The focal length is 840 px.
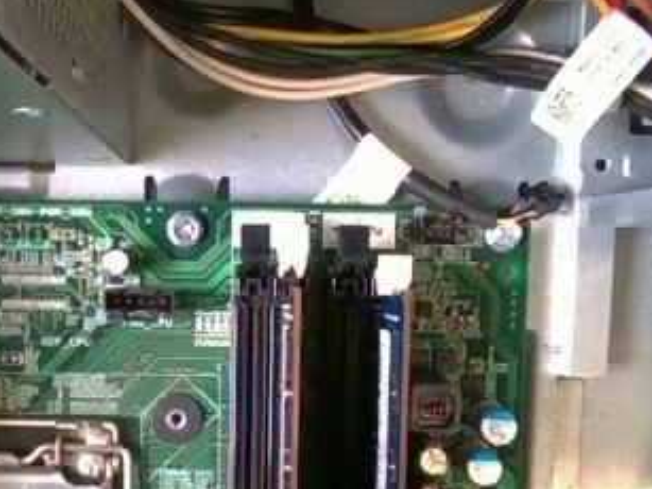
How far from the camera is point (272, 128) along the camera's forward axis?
20.1 cm

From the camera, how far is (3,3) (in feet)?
0.28

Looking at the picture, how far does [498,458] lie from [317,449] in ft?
0.14

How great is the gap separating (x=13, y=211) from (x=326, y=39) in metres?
0.08

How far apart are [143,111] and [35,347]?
0.06 metres

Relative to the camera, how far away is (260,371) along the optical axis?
0.17 m

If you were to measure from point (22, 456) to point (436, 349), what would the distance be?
98 millimetres

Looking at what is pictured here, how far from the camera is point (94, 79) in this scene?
0.14m

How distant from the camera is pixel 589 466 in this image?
8.56 inches

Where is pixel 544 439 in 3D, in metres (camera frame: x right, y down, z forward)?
(0.054, 0.048, 0.211)

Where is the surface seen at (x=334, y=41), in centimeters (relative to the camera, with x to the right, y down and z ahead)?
(0.1, -4.5, 19.4)

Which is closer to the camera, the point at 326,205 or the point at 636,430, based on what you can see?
the point at 326,205

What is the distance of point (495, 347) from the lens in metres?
0.20

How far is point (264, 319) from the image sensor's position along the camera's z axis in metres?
0.17

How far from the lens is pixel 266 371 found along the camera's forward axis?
0.563 ft

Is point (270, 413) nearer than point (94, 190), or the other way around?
point (270, 413)

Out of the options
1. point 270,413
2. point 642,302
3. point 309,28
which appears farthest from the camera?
point 642,302

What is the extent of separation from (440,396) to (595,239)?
0.05m

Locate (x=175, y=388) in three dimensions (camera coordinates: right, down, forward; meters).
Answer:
(-0.035, 0.033, 0.189)

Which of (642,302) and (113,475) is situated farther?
(642,302)

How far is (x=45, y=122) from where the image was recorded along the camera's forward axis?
0.425 feet

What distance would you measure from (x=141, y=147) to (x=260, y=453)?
0.08 m

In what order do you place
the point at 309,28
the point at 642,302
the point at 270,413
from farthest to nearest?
1. the point at 642,302
2. the point at 309,28
3. the point at 270,413
